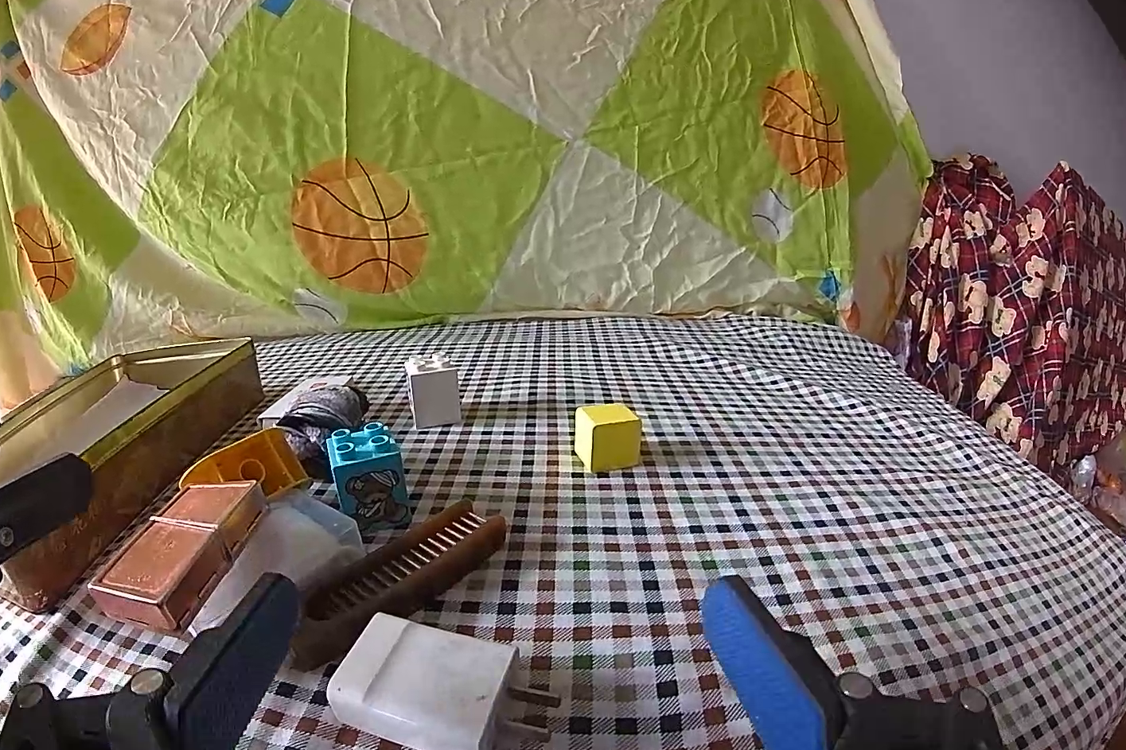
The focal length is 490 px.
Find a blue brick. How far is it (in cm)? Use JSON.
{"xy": [368, 476], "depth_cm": 20.7}
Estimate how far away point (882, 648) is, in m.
0.128
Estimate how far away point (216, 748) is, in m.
0.061
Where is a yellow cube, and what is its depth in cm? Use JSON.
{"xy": [606, 437], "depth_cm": 25.0}
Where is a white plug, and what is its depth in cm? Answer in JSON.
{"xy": [427, 688], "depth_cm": 12.0}
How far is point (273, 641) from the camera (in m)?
0.089
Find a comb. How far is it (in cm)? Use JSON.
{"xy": [405, 573], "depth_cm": 17.6}
